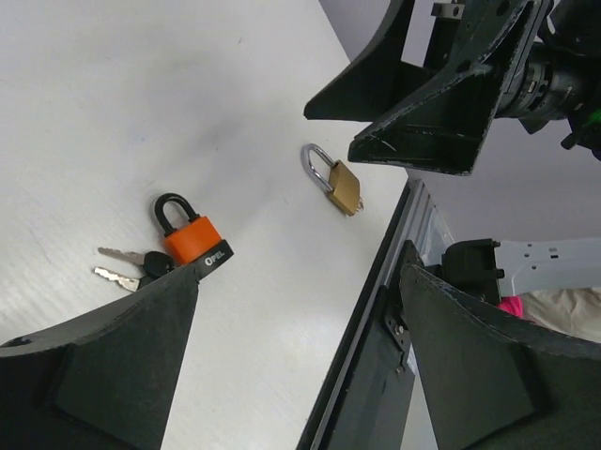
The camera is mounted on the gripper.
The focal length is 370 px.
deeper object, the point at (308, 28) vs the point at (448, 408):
The point at (308, 28).
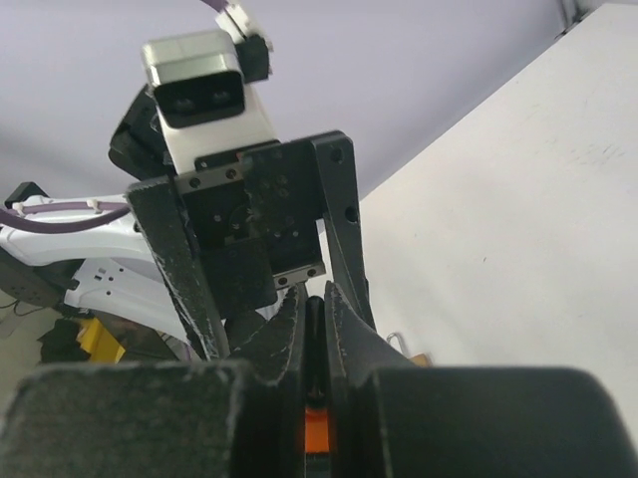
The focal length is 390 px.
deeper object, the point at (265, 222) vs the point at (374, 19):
The point at (374, 19).
